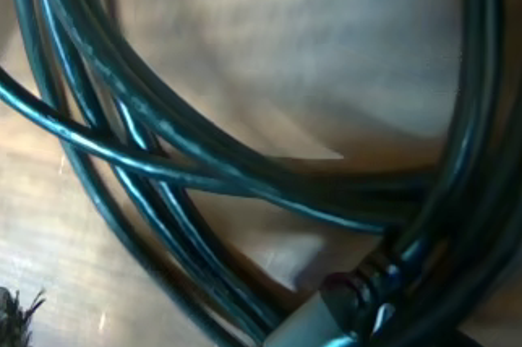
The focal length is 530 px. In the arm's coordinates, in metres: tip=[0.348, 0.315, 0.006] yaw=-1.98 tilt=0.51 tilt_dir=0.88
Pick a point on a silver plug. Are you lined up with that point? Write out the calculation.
Silver plug: at (312, 339)
Where the gripper would land: (241, 279)
Offset right in the image ≈ 0.019 m
Offset up in the image ≈ 0.003 m
Image right, in the arm's axes = (cos(yaw), sin(yaw)) = (cos(-1.98), sin(-1.98)) = (-0.398, -0.917)
Image up, in the arm's axes = (-sin(yaw), cos(yaw)) = (0.917, -0.398)
Move = offset right * image right + offset up * image up = 0.019 * (-0.398, -0.917) + 0.003 * (0.917, -0.398) = (-0.005, -0.019) m
Target = tip + move = (0.348, 0.315) + (-0.005, -0.019) = (0.343, 0.296) m
Distance to move = sqrt((-0.005)^2 + (-0.019)^2) = 0.01965 m
Lined up (within 0.02 m)? 0.01965 < 0.02, so yes
